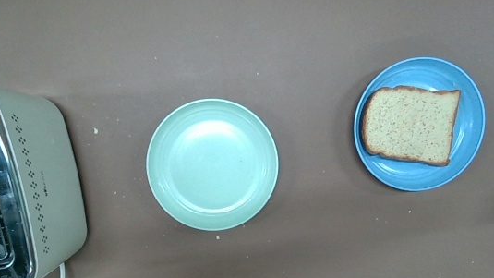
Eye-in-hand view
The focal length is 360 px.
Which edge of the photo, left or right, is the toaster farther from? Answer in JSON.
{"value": "right"}
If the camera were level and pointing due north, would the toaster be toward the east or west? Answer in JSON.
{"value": "west"}
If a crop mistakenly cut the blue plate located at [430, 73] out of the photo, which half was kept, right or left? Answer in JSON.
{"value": "left"}
